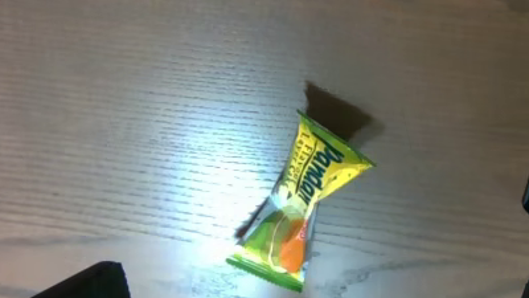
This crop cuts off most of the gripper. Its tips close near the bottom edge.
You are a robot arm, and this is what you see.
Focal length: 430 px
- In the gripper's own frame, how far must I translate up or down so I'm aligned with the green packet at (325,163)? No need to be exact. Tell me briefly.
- It's 0.05 m down.
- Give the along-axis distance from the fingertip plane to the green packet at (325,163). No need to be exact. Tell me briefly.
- Around 0.15 m forward.
